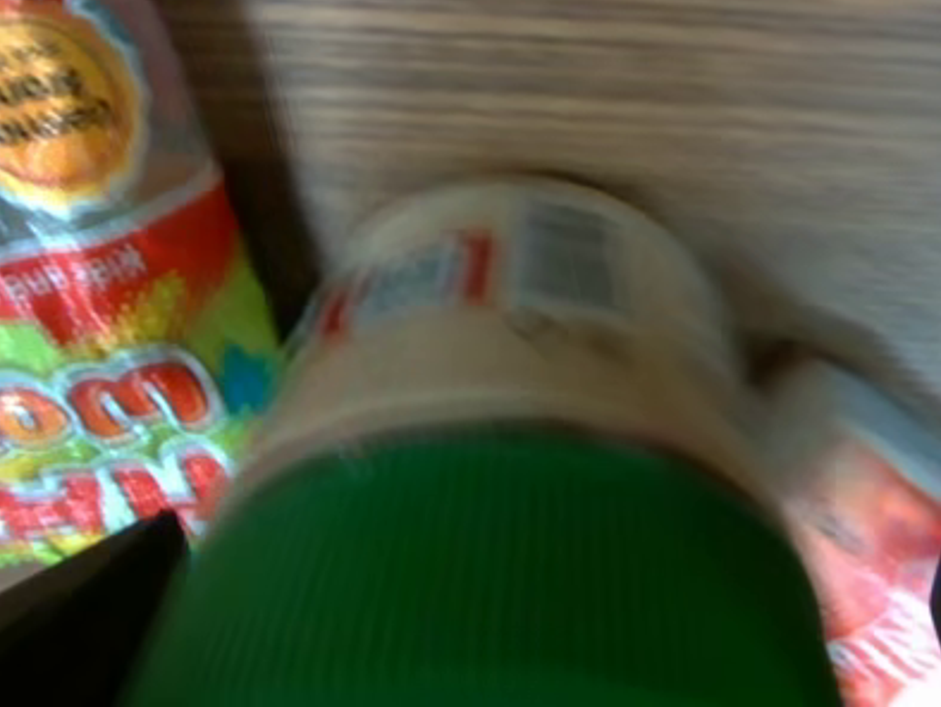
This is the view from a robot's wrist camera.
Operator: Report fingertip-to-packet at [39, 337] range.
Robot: Approx. 73 millimeters
